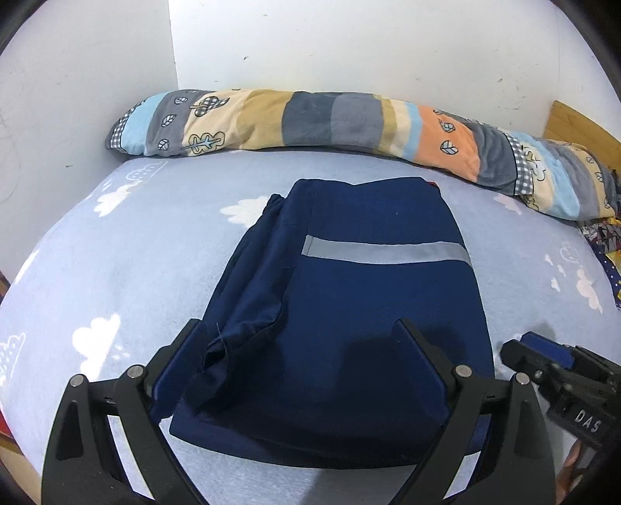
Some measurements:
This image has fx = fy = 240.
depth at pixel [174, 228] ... 33.9 centimetres
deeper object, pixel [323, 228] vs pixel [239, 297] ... pixel [323, 228]
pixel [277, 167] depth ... 47.2 centimetres
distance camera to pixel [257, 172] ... 45.9 centimetres
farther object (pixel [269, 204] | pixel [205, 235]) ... pixel [205, 235]
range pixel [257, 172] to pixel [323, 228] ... 27.6 centimetres
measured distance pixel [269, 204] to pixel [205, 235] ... 11.3 centimetres
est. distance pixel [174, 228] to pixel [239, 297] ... 21.3 centimetres
